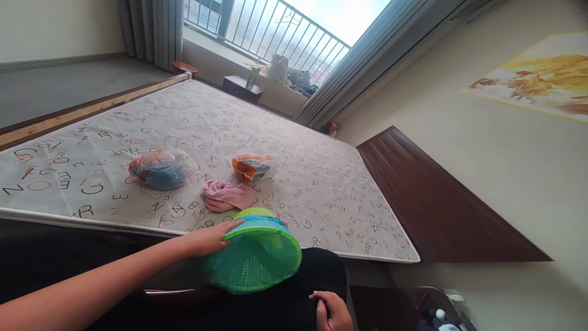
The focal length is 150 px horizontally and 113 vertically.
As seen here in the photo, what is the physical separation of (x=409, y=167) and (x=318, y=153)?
31.12 inches

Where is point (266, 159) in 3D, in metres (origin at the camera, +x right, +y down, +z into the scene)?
(-0.153, -0.041, 0.824)

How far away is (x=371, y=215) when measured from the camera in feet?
3.944

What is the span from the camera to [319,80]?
2.414 metres

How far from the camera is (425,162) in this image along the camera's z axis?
1.375 m

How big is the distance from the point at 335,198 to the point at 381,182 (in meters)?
0.735

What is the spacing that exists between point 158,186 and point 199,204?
181 millimetres

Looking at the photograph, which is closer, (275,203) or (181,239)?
(181,239)

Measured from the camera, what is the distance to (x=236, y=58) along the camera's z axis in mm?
1902

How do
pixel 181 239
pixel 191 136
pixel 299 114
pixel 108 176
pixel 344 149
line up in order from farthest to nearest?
pixel 299 114, pixel 344 149, pixel 191 136, pixel 108 176, pixel 181 239

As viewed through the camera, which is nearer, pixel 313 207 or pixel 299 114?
pixel 313 207

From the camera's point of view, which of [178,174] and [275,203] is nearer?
[178,174]

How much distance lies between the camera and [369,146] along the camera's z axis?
6.397 feet

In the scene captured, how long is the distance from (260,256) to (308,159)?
3.045 ft

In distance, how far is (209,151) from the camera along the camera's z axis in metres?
0.827

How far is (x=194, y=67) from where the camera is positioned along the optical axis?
1.531 m

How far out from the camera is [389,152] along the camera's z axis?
1.677m

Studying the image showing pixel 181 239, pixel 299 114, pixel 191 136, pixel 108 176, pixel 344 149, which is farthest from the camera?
pixel 299 114

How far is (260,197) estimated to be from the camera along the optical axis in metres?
0.782

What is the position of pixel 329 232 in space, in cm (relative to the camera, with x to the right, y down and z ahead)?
(18.4, 47.8, 86.2)

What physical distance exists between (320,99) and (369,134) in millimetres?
924

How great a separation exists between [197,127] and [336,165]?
118.1 centimetres

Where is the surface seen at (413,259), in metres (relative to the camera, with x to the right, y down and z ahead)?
(0.754, 0.790, 1.081)
